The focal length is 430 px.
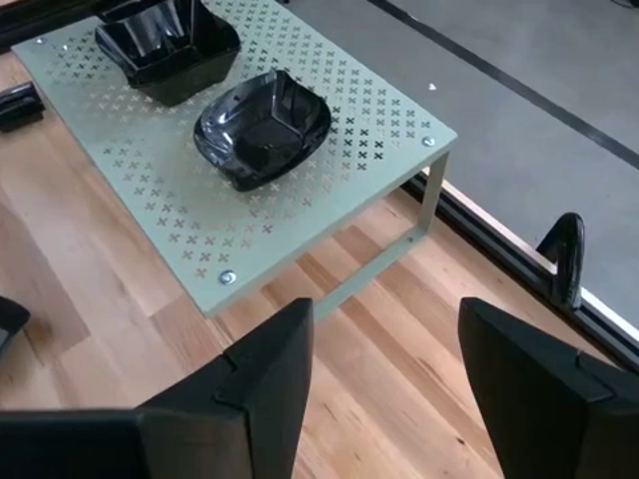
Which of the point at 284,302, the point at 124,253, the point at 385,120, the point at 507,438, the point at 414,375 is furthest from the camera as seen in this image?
the point at 124,253

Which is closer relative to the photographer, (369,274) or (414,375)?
(414,375)

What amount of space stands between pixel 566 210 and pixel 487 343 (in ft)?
5.341

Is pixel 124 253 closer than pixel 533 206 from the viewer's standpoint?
Yes

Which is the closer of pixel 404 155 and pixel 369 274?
pixel 404 155

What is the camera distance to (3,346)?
367 mm

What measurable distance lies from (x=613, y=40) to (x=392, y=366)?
7.786 ft

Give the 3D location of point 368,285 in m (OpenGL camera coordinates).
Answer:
(0.046, -0.043, -0.402)

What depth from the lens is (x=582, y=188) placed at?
4.988ft

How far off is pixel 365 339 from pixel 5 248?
359 mm

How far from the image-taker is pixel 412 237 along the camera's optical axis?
0.426 meters

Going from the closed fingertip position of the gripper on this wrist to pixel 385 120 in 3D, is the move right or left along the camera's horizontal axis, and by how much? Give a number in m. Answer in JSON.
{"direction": "right", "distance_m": 0.031}

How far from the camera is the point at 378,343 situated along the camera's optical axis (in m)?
0.372

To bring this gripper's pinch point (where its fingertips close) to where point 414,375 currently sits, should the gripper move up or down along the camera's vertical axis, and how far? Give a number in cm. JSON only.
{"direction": "down", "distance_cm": 9.5}

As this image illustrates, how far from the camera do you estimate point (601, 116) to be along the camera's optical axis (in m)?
1.713

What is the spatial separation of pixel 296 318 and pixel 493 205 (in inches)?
60.99

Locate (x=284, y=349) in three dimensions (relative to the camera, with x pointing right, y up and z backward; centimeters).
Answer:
(-0.6, -1.9, -7.7)

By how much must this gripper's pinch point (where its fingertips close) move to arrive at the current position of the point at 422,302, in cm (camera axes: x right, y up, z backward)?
(7.6, -3.9, -28.2)

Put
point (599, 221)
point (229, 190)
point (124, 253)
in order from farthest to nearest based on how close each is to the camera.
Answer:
point (599, 221) > point (124, 253) > point (229, 190)

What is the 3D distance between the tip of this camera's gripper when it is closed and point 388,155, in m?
0.213

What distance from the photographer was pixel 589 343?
0.359 m

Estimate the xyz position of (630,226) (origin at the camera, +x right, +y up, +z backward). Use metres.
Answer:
(1.087, 0.044, -1.423)

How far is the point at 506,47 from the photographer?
1974 mm

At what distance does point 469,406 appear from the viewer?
34.0 centimetres

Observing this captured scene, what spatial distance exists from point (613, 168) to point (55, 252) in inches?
71.07

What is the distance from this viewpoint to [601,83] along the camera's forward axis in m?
1.816

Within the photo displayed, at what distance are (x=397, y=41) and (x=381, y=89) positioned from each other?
1899 millimetres
